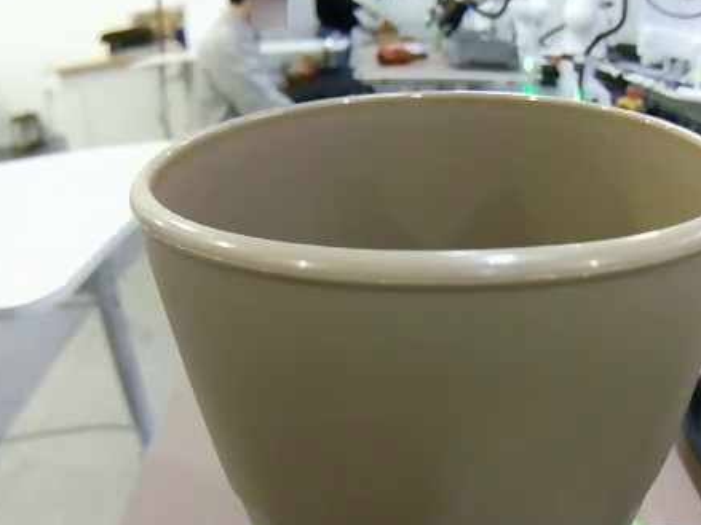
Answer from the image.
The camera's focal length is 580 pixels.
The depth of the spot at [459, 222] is 12 centimetres.
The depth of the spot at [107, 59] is 361 centimetres.
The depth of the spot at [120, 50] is 390 centimetres.
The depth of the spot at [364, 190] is 12 centimetres.
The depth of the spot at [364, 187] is 11 centimetres.
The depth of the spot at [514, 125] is 11 centimetres.
